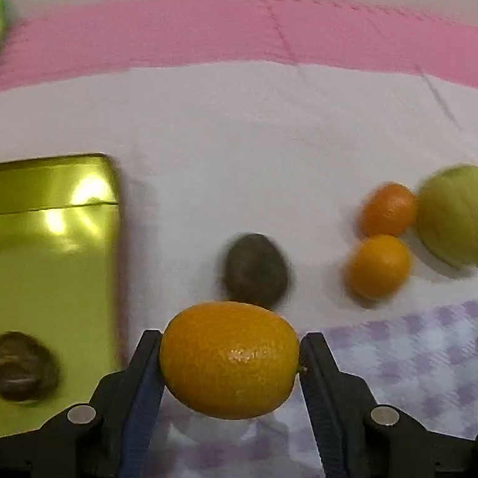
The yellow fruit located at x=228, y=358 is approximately 4 cm in width.
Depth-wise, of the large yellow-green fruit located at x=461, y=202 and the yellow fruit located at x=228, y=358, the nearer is the yellow fruit.
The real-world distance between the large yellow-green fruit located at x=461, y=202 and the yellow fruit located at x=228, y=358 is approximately 17 cm.
